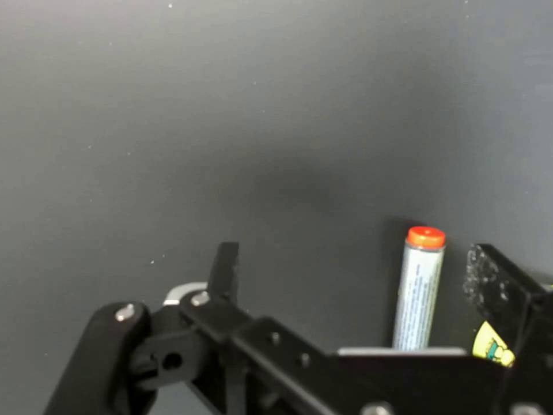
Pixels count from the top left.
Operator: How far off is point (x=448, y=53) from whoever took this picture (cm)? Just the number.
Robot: 19.9
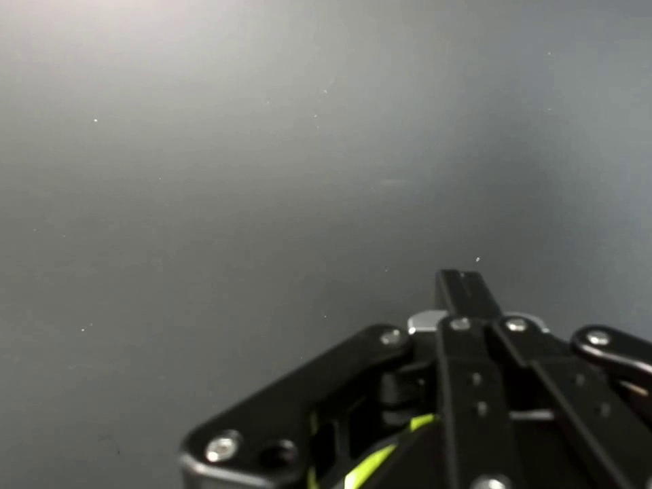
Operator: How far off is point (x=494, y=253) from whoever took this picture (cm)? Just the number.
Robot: 26.8
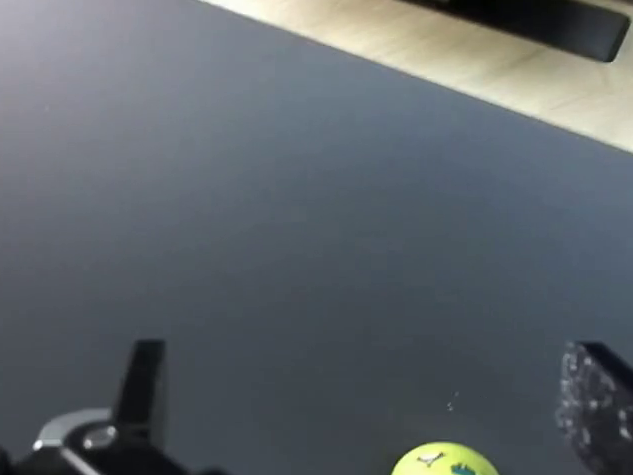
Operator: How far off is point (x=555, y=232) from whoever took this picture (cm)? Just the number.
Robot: 52.6
